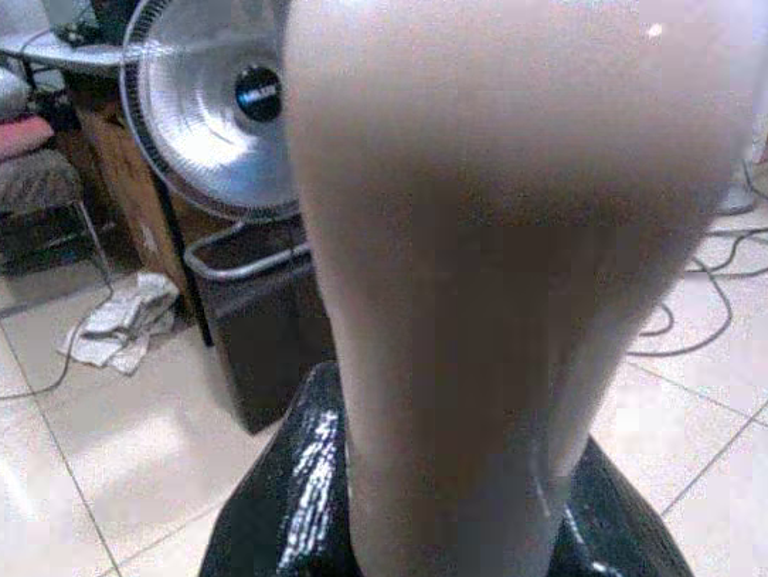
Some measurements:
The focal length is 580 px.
Prompt: What's the 3D distance the white cloth near column 114, row 336 to the fan near column 201, row 63?
Response: 28 inches

Prompt: What's the overall length of the white cloth?
Response: 11 inches

Prompt: I'm trying to figure out if the white cloth or the fan near column 201, row 63 is closer to the camera. Which?
Response: The fan

